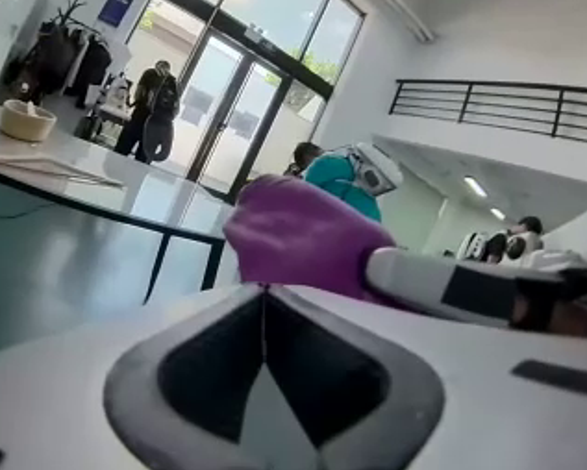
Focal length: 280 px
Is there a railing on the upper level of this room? Yes, a black one.
The cloth at x=295, y=228 to the dark-legged table at x=39, y=165, how far (metres)? Leave out the unit. 0.82
What is the depth value of the dark-legged table at x=39, y=165 (metres)? Leave out the unit. 0.58
Which one is farther, camera-wise: the cloth at x=295, y=228 or the spot at pixel x=386, y=185? spot at pixel x=386, y=185
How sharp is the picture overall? Rather soft and a little blurry.
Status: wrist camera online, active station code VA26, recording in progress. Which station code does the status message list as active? The active station code is VA26.
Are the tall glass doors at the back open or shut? The glass doors look shut.
